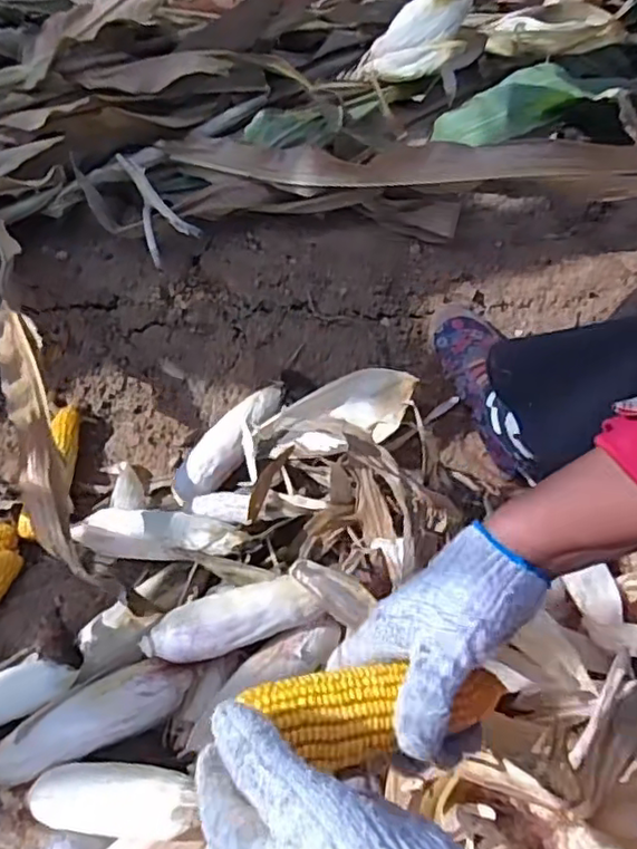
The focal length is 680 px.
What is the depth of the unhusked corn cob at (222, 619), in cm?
70.4
